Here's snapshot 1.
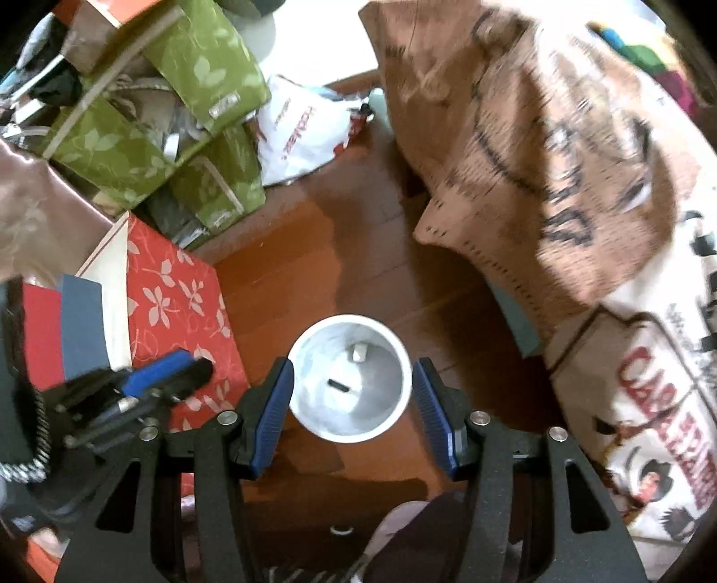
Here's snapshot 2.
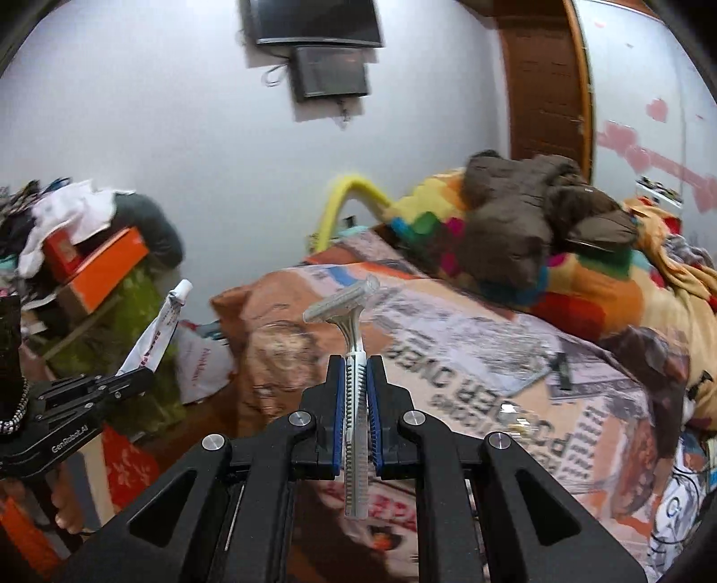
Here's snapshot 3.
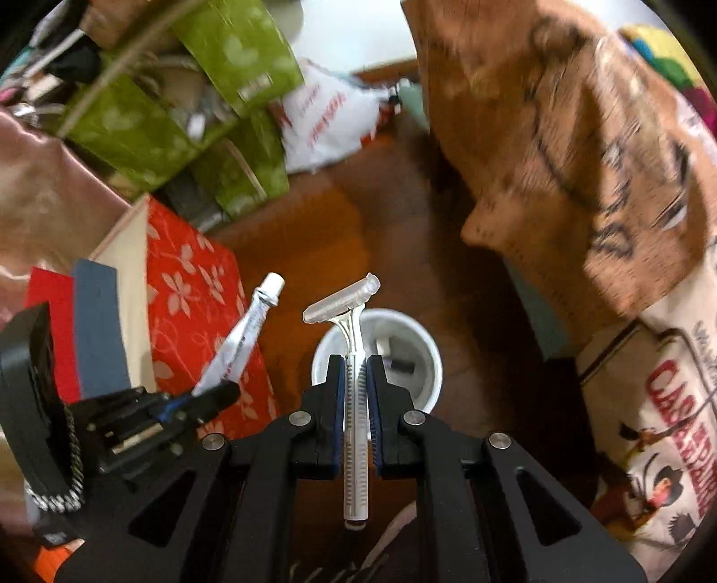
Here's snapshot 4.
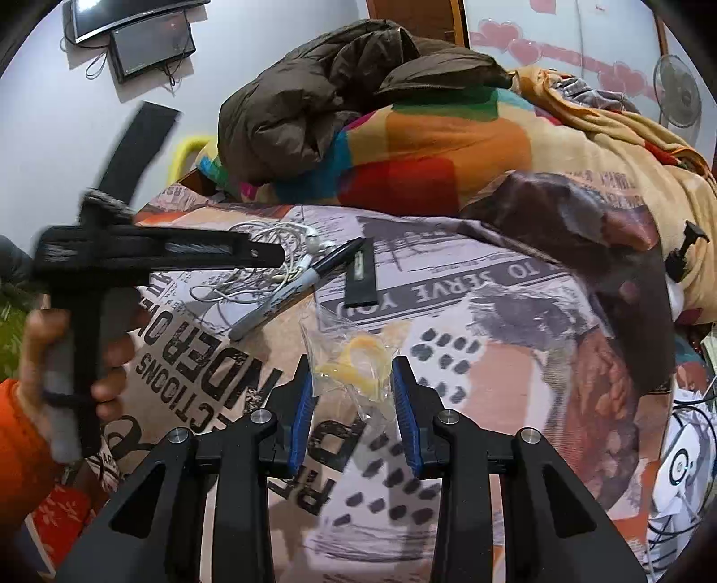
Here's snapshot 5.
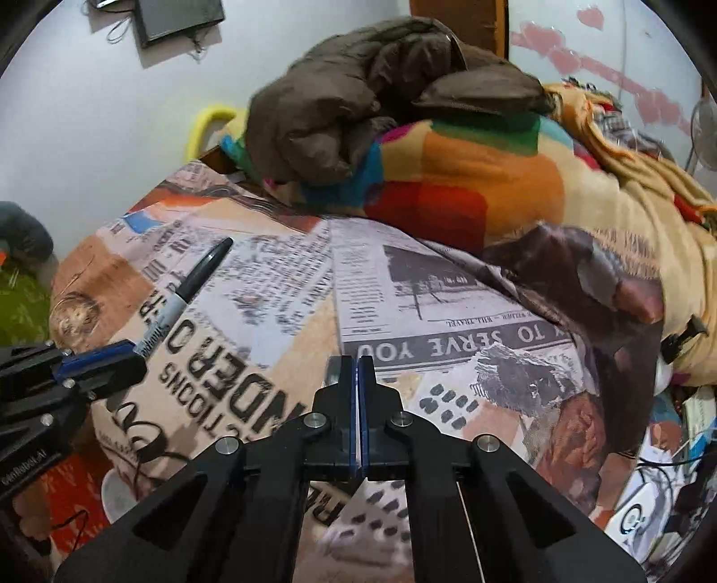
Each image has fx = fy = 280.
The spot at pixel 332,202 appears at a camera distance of 41 centimetres.
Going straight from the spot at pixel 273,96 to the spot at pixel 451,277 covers 30 centimetres.
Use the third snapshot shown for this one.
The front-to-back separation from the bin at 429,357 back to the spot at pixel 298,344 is 23 centimetres.
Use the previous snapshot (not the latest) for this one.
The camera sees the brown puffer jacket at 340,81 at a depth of 34 centimetres.
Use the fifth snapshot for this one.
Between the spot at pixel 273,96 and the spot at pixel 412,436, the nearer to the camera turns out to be the spot at pixel 412,436.
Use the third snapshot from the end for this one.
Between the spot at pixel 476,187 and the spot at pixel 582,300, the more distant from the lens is the spot at pixel 476,187.
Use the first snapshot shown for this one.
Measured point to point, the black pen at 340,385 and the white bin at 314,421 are 15 centimetres apart.
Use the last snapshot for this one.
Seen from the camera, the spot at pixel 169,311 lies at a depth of 13 centimetres.
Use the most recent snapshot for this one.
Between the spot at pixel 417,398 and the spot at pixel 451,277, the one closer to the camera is the spot at pixel 417,398.
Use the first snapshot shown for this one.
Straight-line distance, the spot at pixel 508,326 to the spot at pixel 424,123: 44 centimetres.
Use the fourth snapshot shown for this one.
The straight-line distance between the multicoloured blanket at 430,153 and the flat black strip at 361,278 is 20 centimetres.
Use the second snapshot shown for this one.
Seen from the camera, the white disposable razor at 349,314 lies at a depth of 13 centimetres.
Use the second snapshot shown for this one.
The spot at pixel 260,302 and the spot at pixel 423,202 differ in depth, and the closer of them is the spot at pixel 260,302.
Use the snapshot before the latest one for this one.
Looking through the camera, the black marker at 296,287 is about 21 centimetres away.
